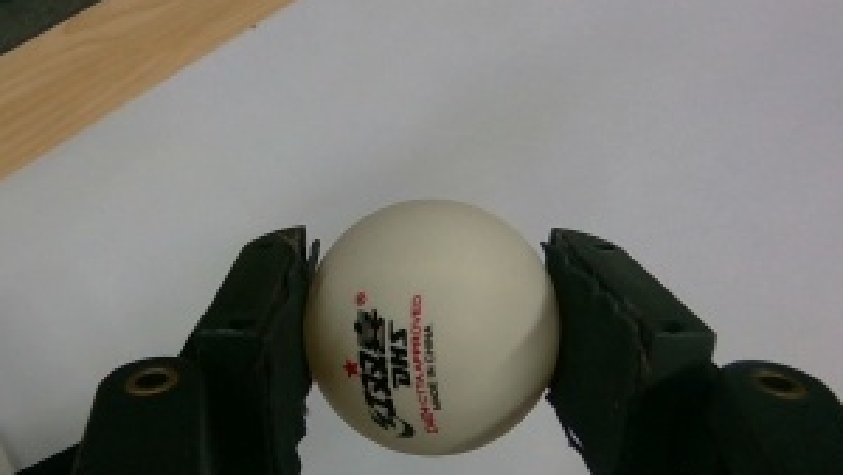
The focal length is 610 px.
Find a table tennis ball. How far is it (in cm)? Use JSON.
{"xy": [431, 307], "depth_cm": 8.2}
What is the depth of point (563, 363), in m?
0.091
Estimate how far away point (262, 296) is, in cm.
8.3
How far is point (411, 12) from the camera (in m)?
0.354
